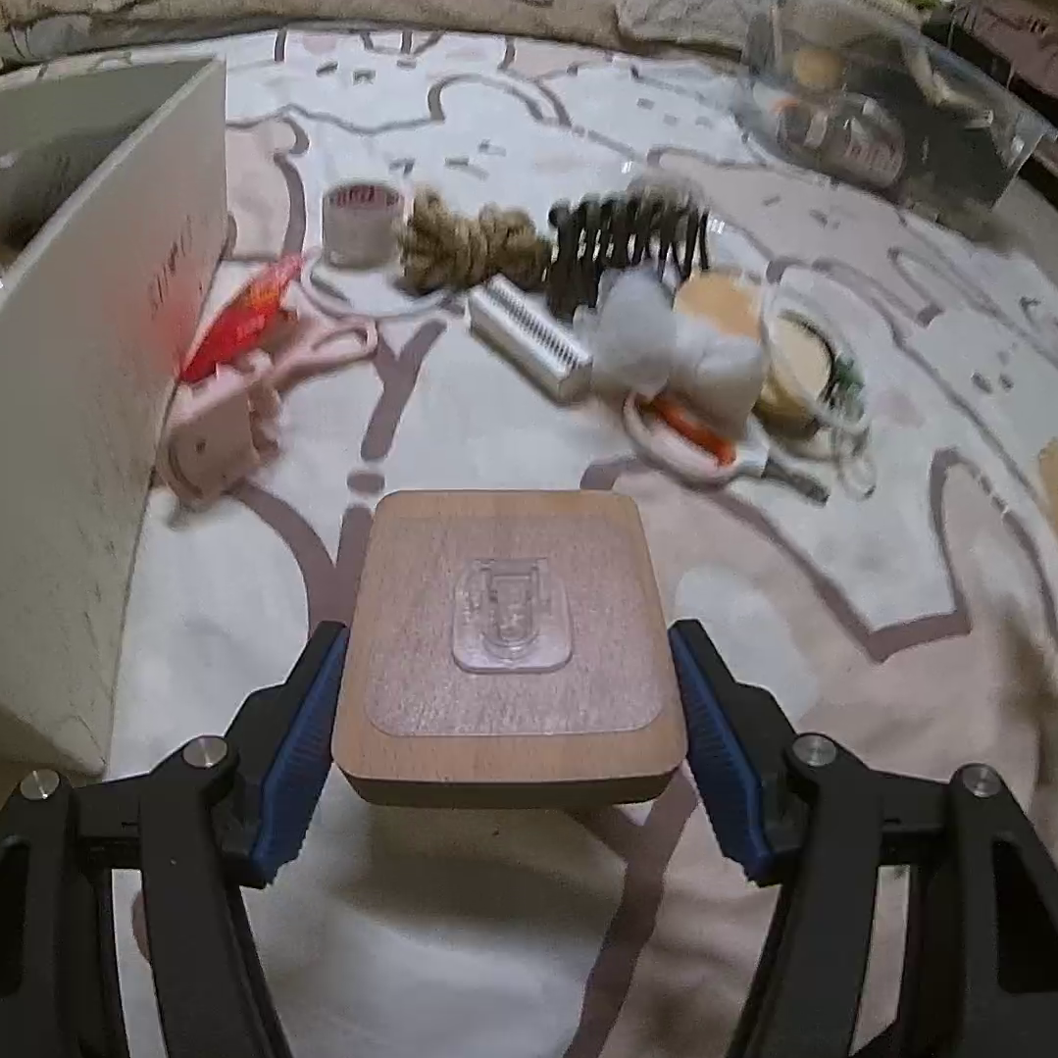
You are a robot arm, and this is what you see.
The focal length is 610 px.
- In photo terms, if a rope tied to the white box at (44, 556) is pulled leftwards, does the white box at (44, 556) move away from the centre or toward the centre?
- away from the centre
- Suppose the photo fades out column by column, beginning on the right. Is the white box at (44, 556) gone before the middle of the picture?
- no
